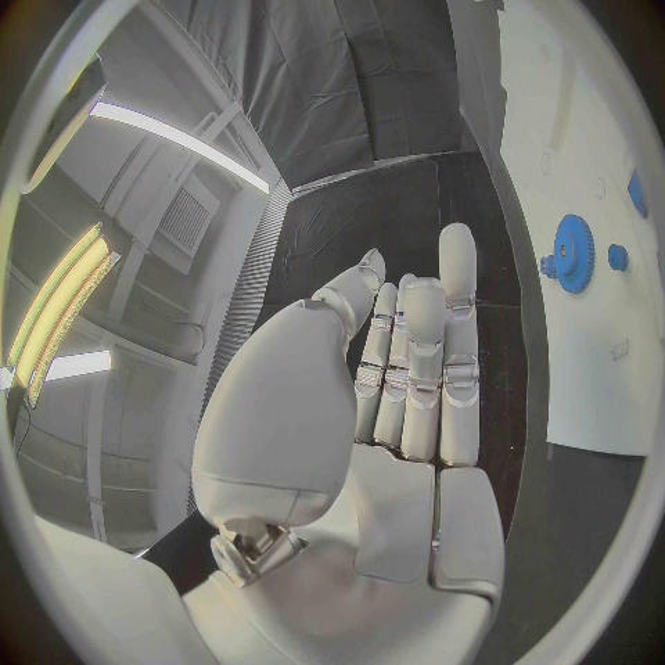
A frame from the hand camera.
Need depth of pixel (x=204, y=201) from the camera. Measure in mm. 1351mm
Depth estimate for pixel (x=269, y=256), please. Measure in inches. 46.8in
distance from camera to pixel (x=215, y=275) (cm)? 140.9cm
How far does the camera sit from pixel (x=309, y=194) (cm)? 123.0cm
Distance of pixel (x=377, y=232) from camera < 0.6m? Nope
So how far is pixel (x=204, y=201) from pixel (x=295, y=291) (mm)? 1363mm
